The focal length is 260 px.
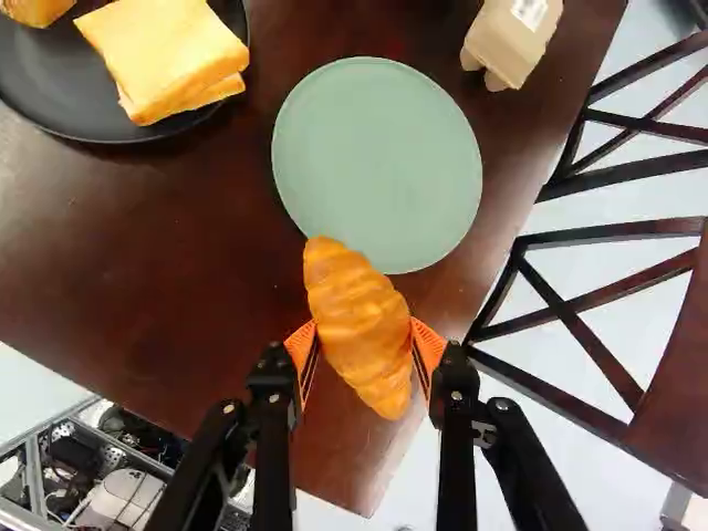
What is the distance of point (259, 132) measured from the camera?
28.9 cm

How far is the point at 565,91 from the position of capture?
0.401 meters

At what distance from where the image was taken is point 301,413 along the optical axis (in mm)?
144

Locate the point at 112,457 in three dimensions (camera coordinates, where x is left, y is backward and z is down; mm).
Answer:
(576, -583, 413)

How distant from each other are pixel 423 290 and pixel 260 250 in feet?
0.641

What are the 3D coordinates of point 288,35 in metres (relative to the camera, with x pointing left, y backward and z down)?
(0.089, -0.302, -0.280)

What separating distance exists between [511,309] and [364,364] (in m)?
1.278

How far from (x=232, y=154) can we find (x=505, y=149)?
352mm

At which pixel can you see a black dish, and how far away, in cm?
(104, 131), 24.4 cm

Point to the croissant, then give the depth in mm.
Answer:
[349, 294], 167 mm

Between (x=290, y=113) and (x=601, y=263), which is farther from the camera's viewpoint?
(x=601, y=263)

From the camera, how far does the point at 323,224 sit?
294 millimetres

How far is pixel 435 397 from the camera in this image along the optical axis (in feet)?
0.428

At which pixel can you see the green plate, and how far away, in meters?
(375, 155), 0.315 meters

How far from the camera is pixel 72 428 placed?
1.865 ft

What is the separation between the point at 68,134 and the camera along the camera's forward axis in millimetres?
233

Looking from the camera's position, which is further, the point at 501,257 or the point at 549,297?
the point at 549,297

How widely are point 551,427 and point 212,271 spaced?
162.7 centimetres

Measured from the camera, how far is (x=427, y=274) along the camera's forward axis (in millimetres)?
331
